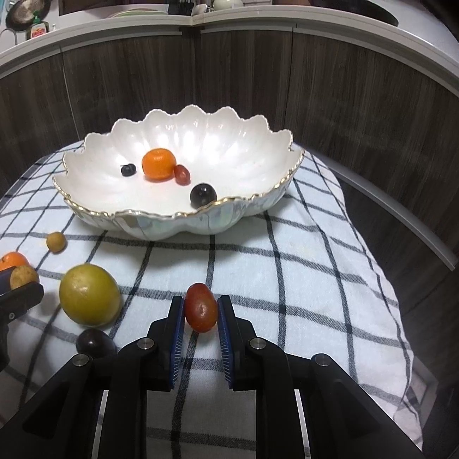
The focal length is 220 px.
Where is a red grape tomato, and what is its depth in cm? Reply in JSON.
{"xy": [201, 307], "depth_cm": 11.2}
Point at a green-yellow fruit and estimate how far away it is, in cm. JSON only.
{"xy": [90, 295], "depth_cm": 13.0}
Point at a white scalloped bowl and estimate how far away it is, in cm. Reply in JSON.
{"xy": [242, 141], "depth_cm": 29.6}
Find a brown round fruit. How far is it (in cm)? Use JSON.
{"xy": [24, 276], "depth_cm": 12.2}
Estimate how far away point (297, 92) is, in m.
0.41
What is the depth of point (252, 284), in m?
0.17
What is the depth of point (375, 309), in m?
0.14
